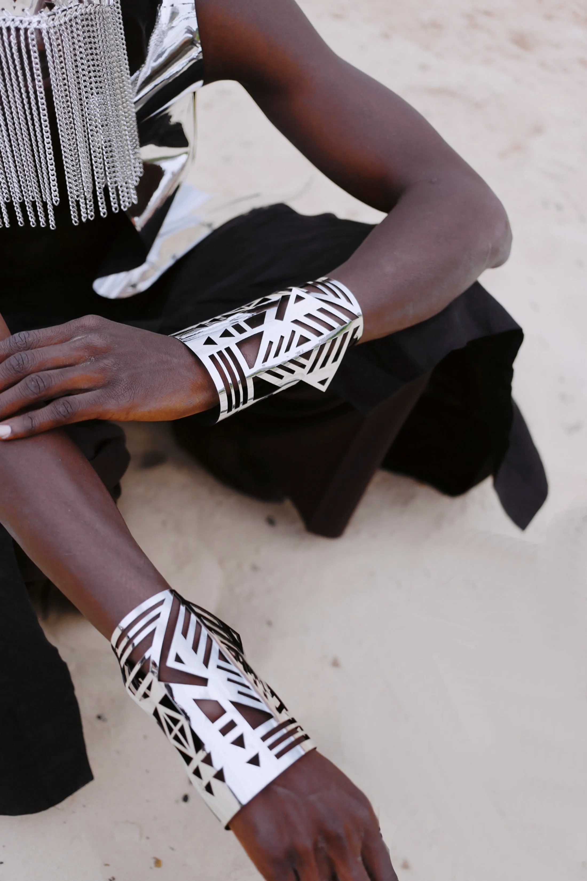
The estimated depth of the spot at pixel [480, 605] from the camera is 106cm.
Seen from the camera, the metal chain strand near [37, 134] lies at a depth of 86cm.
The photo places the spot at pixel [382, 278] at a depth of 87cm.
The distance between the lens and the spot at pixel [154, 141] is 95cm.
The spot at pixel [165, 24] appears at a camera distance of 89cm.
